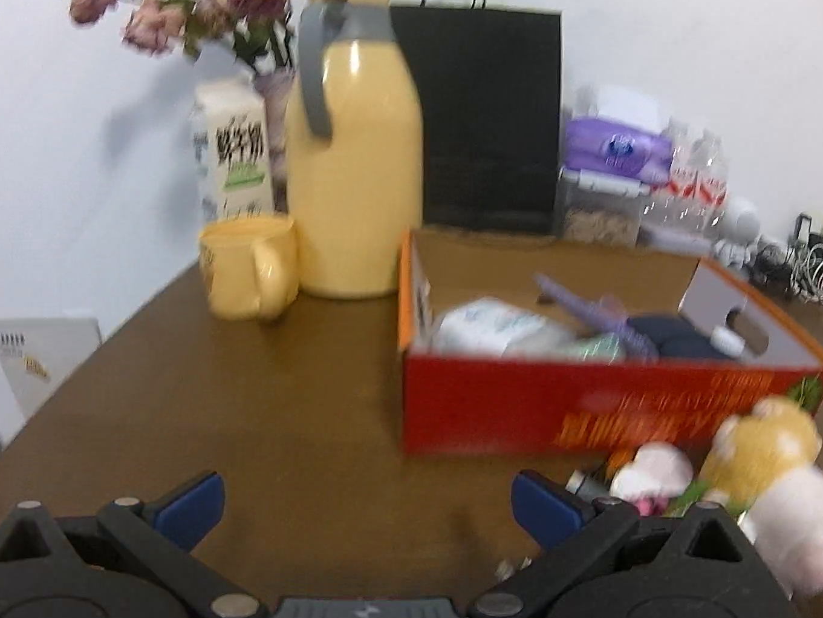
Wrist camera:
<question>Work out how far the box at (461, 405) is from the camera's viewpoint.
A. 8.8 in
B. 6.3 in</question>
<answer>A.</answer>
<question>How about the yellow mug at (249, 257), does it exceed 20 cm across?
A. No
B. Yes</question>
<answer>A.</answer>
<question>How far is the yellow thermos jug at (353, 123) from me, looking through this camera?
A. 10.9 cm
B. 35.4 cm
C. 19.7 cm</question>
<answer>B.</answer>
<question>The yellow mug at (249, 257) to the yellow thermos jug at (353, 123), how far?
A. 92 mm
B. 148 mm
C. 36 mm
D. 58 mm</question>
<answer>B.</answer>
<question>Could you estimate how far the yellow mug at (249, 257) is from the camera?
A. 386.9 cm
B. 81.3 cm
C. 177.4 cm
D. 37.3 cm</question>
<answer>D.</answer>
